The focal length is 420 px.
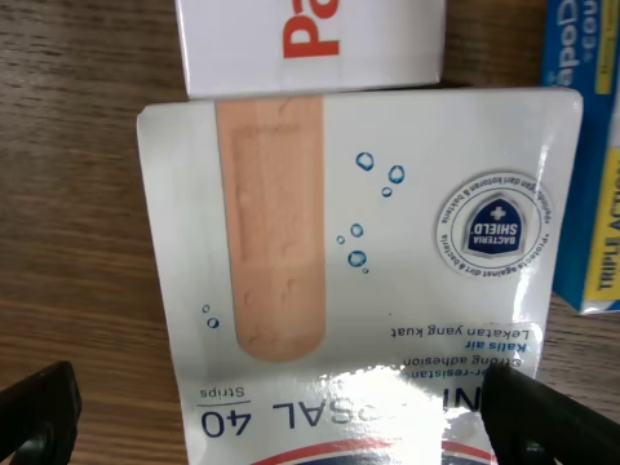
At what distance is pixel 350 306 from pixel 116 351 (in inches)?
3.14

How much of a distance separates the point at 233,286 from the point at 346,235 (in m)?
0.026

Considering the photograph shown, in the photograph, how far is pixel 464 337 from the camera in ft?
0.303

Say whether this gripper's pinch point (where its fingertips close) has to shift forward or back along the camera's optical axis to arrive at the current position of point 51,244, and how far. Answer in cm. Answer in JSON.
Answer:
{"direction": "forward", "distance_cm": 2.1}

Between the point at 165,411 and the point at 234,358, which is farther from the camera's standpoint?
the point at 165,411

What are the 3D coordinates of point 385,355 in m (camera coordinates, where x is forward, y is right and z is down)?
(0.093, 0.016, 0.027)

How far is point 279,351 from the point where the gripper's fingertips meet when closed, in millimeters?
9

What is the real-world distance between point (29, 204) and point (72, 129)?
25 millimetres

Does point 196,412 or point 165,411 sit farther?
point 165,411

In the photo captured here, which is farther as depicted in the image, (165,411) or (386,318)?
(165,411)

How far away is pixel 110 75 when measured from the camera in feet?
0.339

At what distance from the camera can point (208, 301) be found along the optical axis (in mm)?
88

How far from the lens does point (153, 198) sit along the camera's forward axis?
8.2 cm

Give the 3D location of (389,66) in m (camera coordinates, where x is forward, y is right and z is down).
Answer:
(0.086, 0.016, -0.034)

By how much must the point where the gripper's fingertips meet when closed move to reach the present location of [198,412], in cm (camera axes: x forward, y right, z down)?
(0.0, -2.1, 0.7)

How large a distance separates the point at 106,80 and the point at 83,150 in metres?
0.019

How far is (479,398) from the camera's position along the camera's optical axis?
0.318ft

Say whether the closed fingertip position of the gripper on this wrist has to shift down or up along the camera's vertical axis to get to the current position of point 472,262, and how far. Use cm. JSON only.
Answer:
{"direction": "up", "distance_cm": 2.8}

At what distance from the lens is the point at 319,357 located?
0.303 ft

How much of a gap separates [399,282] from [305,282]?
20mm

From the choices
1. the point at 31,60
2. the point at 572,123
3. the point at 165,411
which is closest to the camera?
the point at 572,123

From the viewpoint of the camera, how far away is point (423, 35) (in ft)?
0.279

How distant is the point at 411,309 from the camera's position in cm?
9.0

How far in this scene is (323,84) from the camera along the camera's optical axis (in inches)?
3.36

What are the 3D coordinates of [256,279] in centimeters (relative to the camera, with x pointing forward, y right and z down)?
(8.7, -1.1, 1.0)

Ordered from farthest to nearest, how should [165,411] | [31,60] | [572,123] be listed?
[165,411] > [31,60] > [572,123]

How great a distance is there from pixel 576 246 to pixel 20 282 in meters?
0.147
